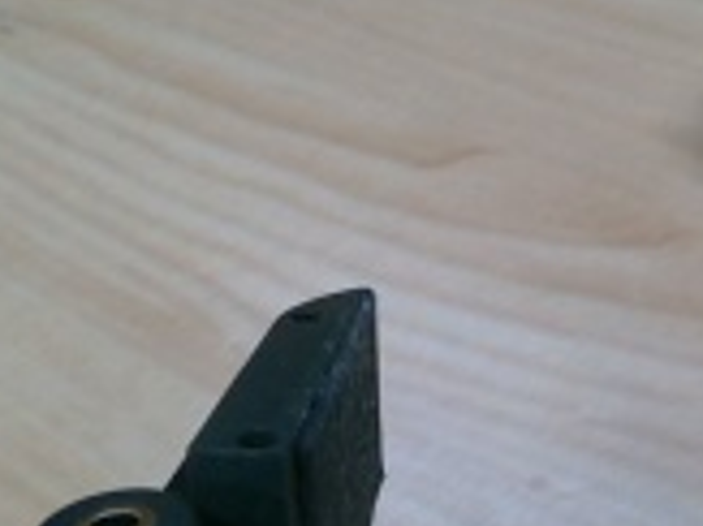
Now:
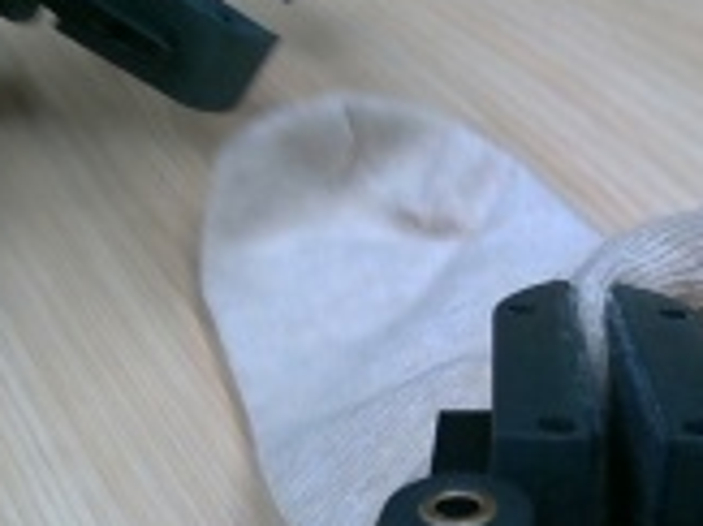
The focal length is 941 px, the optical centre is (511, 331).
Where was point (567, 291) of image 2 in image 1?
moved
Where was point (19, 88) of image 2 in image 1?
out of view
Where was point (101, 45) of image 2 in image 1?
moved
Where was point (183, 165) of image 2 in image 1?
out of view
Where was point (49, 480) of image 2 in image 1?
out of view
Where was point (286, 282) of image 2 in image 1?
out of view
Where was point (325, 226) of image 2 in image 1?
out of view
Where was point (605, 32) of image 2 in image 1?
out of view
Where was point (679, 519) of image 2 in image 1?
on the gripper
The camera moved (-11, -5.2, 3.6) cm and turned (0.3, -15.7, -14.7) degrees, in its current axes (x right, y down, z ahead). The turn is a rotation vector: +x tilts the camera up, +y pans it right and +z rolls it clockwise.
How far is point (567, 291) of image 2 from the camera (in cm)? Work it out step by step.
Same point in image 1: it moved, so can't triangulate
Depth by eye ≈ 11.1 cm
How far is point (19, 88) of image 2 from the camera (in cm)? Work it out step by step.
Same point in image 1: out of view, so can't triangulate
Depth by eye ≈ 26.4 cm
